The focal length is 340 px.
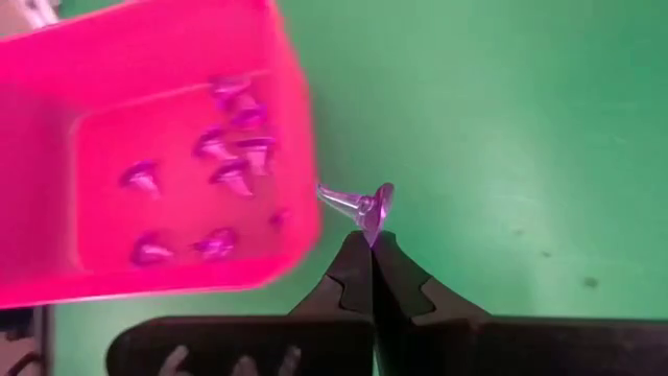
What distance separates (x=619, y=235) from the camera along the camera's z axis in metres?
0.156

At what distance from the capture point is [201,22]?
171 millimetres

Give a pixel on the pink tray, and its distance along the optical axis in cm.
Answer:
[179,157], 21.8 cm

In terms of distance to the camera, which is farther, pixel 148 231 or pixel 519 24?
pixel 148 231

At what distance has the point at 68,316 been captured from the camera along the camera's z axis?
0.223 meters

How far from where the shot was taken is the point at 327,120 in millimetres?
198

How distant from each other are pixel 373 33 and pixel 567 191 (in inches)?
5.28

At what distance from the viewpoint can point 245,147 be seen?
20.9cm

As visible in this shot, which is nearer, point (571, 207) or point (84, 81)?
point (571, 207)

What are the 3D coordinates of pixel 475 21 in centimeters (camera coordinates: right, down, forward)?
(7.6, -9.3, 18.6)

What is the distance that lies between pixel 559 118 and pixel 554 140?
0.038 feet

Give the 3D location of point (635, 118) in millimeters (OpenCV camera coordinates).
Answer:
(143, -34, 161)

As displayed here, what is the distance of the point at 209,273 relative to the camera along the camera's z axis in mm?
177

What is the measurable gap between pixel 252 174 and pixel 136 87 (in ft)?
0.325

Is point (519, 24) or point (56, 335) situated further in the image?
point (56, 335)

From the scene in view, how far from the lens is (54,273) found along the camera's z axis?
0.708ft

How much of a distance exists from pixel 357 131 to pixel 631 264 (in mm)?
146

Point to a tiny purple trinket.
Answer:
(359, 204)

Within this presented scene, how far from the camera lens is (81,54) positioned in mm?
184
